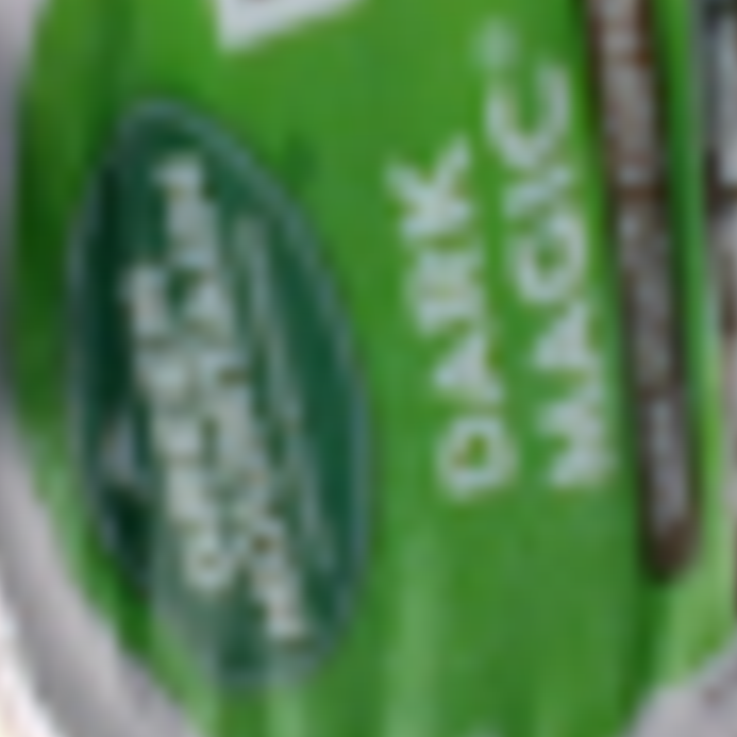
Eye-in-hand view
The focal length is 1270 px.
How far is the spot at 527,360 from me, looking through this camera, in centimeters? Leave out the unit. 9.9
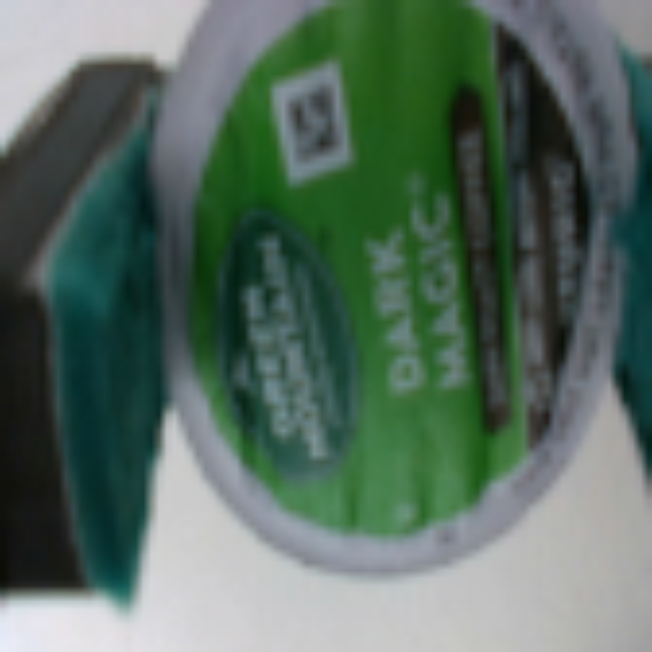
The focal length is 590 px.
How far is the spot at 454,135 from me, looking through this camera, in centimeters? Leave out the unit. 9.0
